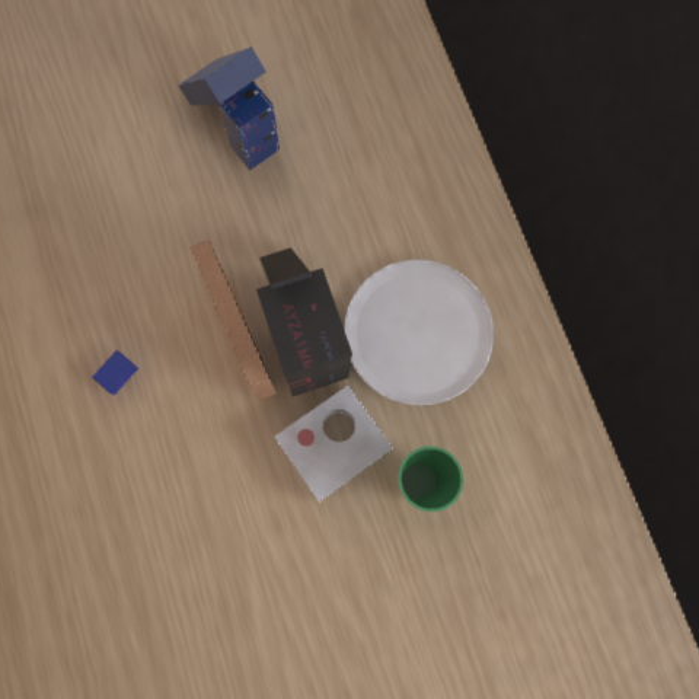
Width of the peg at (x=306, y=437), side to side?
~1.9 cm
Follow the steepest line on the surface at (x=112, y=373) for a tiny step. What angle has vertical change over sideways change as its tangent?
~1°
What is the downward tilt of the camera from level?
~78°
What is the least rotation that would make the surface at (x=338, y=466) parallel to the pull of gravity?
~90°
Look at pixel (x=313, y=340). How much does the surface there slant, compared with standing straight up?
~90°
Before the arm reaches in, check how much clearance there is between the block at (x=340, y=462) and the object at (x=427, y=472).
~2.0 cm
